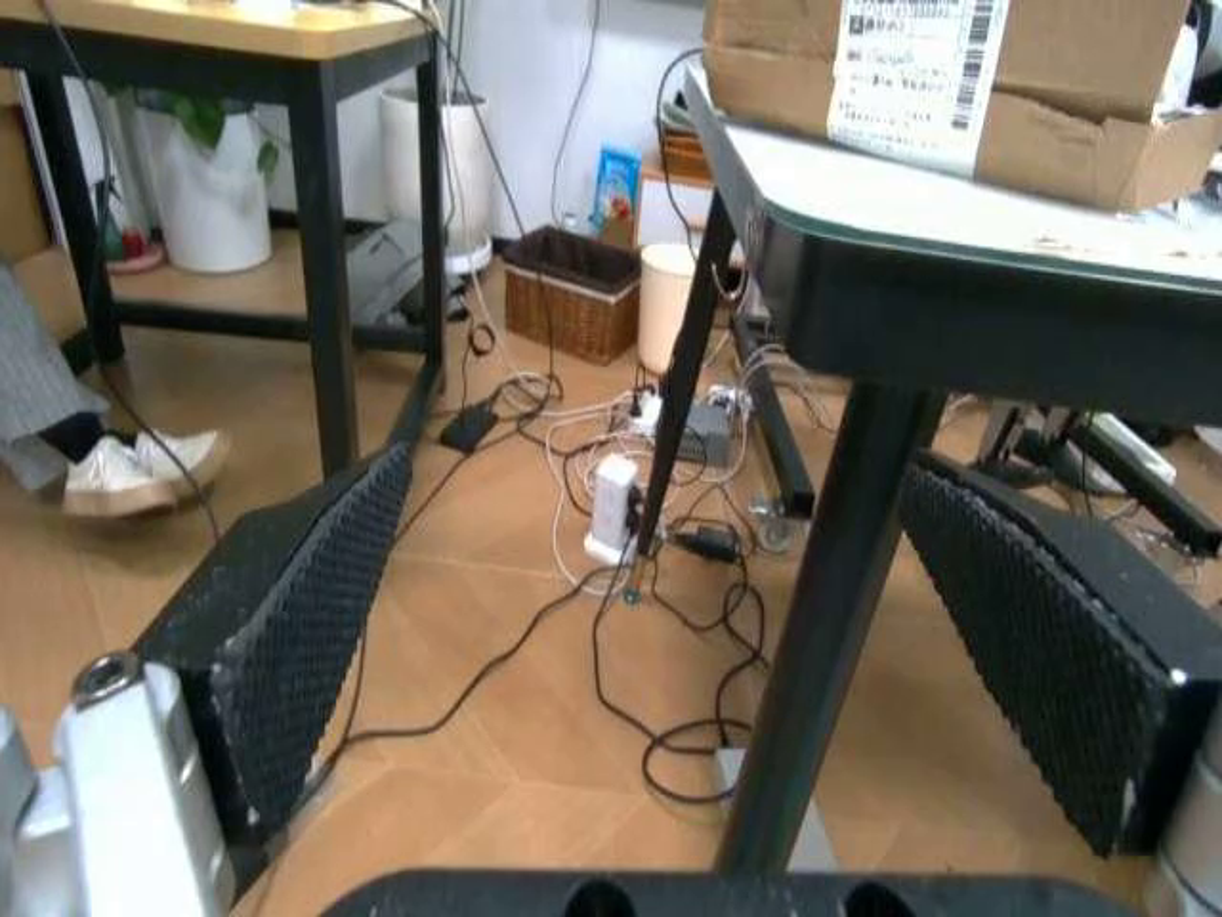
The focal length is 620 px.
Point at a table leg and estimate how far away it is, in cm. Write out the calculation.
Pixel: (821, 595)
Opposite edges: (787, 621), (864, 644)
Apparent size = √((864 - 787)² + (644 - 621)²) = 80 px
Physical size ≈ 4.6 cm
Distance = focal length · physical size / apparent size = 620 · 4.6 / 80 = 35.6 cm
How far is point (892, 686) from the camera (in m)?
1.168
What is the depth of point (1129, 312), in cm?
22.1
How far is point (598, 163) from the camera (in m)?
2.365
